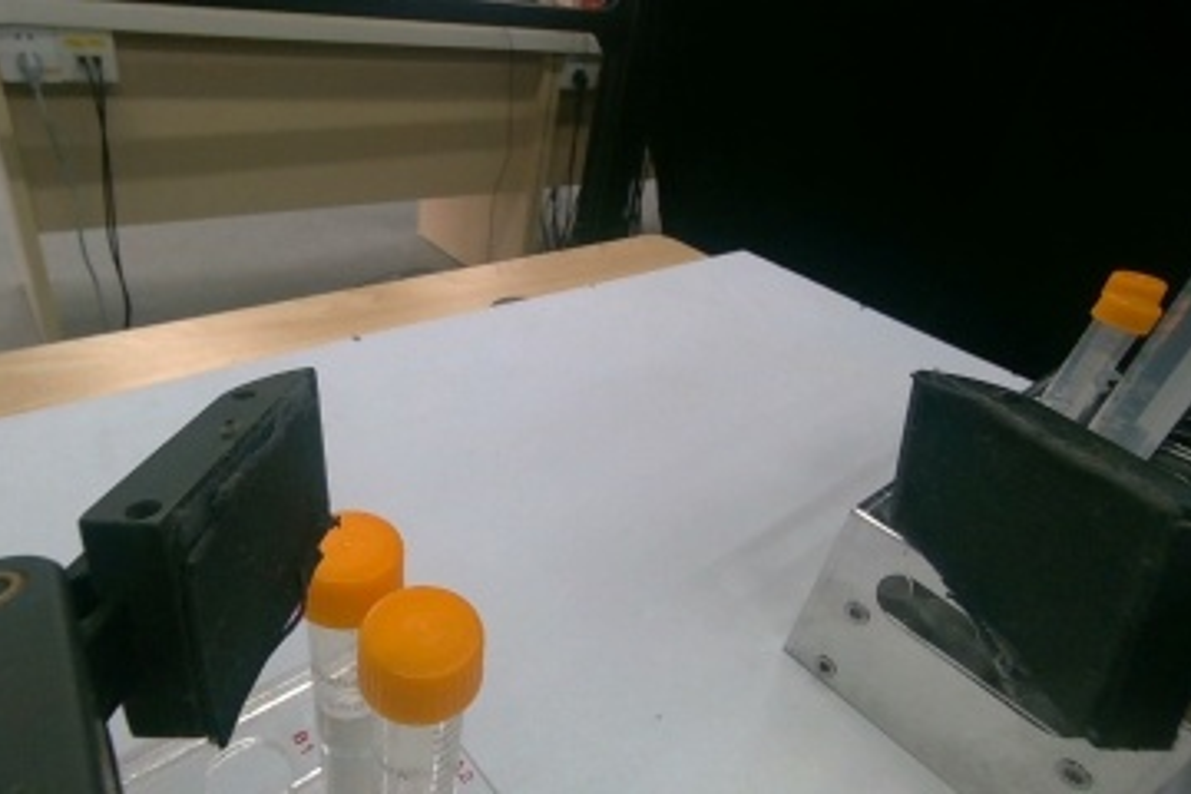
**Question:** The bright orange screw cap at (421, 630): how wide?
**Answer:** 0.8 in

